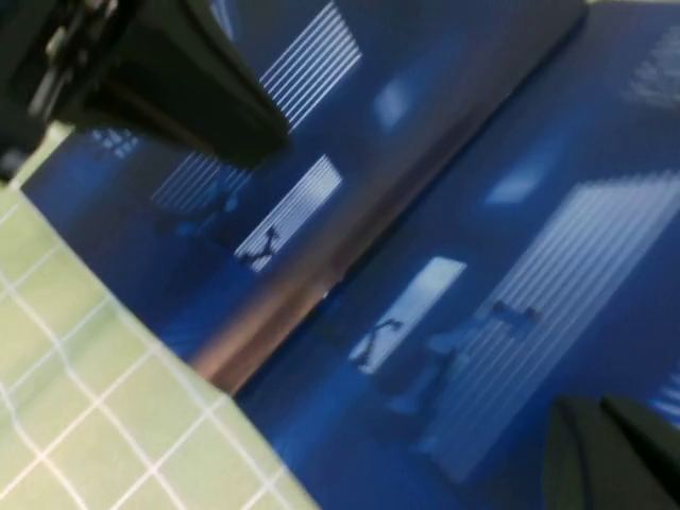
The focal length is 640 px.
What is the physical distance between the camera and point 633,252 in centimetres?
29.4

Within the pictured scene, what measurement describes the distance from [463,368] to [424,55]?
0.174m

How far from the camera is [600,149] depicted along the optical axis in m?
0.314

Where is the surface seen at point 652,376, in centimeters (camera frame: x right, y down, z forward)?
(13.2, 4.5, 27.3)

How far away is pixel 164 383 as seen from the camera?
1.096 feet

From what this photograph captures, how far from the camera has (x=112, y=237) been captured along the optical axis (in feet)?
1.191

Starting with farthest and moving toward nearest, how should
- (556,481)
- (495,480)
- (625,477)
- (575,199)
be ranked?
(575,199) → (495,480) → (556,481) → (625,477)

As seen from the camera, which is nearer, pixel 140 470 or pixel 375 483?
pixel 375 483

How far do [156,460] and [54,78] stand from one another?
0.686 feet

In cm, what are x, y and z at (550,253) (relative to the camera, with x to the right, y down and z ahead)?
(10.0, -0.7, 30.3)

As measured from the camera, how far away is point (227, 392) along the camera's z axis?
12.59 inches

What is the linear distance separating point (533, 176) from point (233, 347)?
172mm

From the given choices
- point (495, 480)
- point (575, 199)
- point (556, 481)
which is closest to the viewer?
point (556, 481)

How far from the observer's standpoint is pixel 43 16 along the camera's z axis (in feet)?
0.579

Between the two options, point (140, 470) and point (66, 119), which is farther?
point (140, 470)

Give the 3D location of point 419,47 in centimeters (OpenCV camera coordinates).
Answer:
(4.5, -12.2, 35.8)

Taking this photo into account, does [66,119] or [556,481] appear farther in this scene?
[66,119]

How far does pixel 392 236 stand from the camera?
0.326 m

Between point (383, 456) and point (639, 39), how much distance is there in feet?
0.796

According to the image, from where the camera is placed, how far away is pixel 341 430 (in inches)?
11.75

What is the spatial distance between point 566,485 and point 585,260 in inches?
8.31

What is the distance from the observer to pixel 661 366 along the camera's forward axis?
0.274 meters

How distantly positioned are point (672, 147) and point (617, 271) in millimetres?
68
